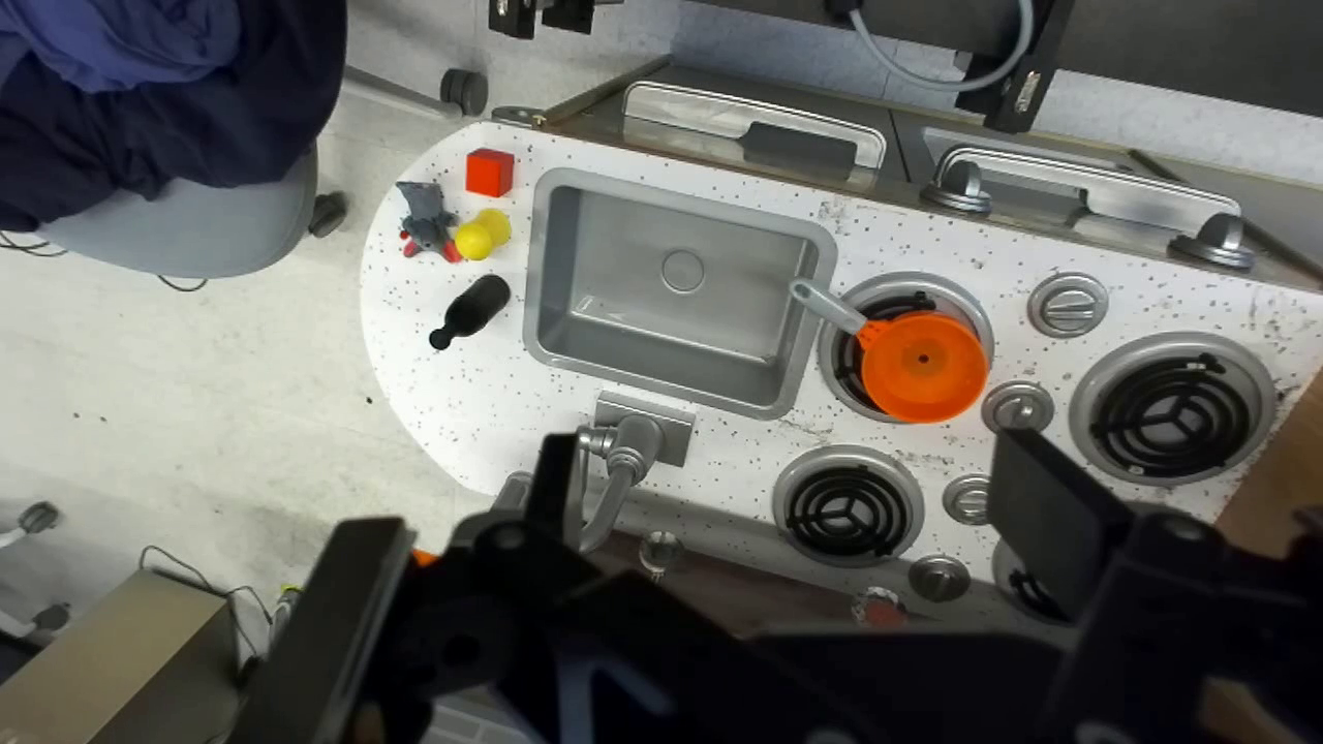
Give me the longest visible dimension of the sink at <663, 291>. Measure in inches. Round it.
approximately 10 in
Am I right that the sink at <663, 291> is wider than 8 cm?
yes
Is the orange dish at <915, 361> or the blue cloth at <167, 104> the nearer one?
the orange dish
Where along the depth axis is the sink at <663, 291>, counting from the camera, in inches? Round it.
approximately 28 in
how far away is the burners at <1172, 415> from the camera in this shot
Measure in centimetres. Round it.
approximately 58 cm
